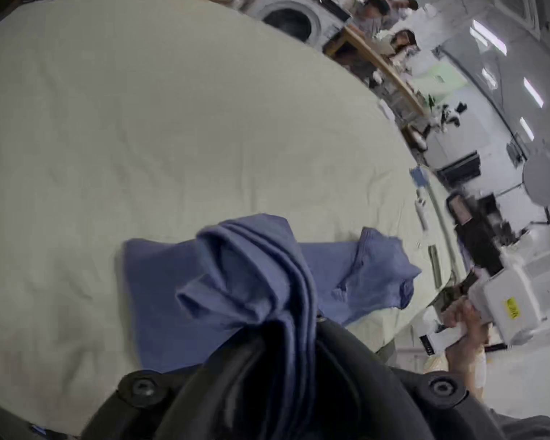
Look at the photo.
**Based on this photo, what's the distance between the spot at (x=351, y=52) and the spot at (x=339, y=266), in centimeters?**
Approximately 234.9 centimeters

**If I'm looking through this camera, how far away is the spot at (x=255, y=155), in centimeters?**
Approximately 29.4 centimeters

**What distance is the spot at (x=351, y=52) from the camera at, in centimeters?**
Approximately 159.2 centimeters

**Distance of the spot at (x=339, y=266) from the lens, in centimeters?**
Approximately 28.4 centimeters

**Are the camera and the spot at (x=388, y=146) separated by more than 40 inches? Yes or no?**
No

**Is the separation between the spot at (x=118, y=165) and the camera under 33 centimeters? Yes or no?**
Yes

